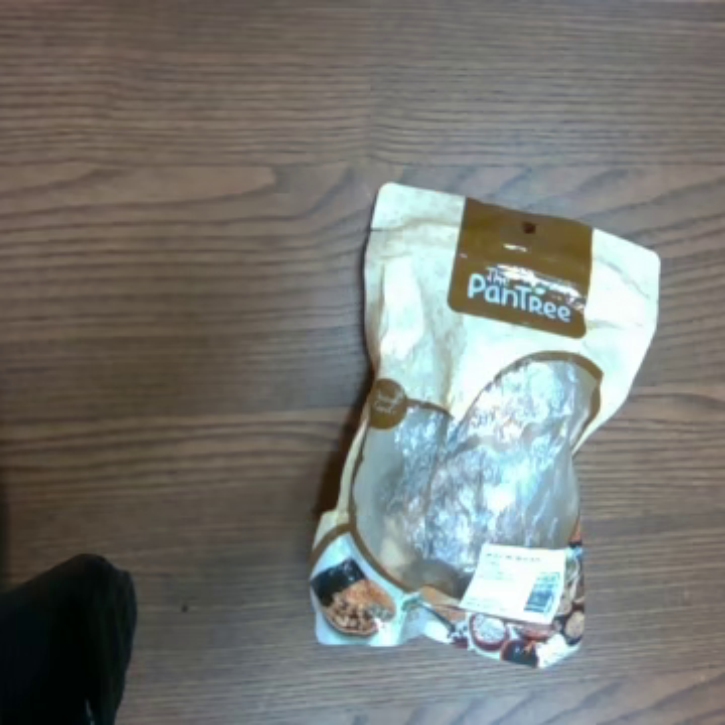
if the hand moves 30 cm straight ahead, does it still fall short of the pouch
no
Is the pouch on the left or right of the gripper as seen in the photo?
right
